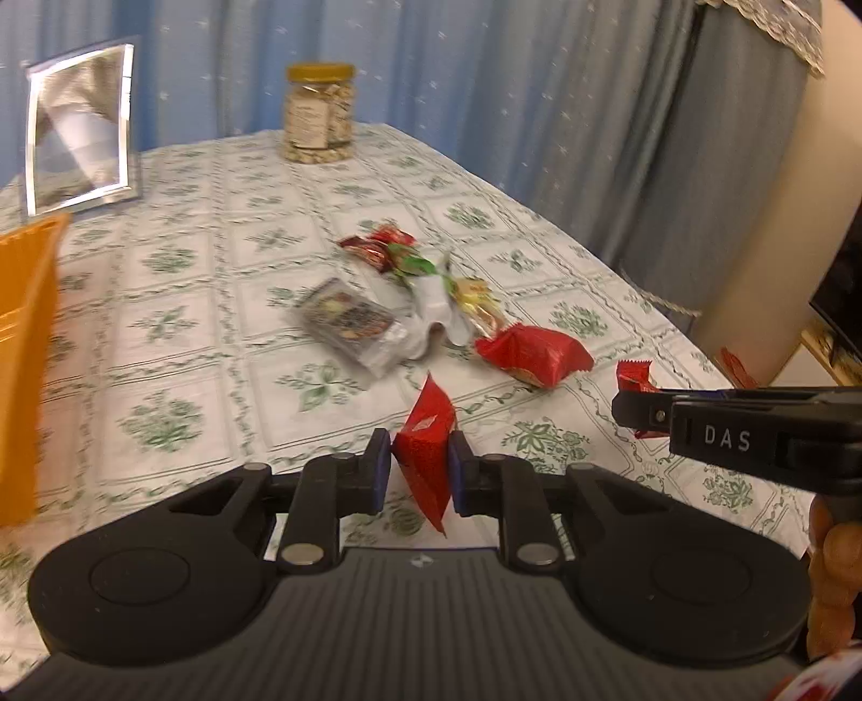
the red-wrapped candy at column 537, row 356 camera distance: 9.0 inches
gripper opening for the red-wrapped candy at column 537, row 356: 1.3 inches
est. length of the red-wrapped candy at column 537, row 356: 2.9 inches
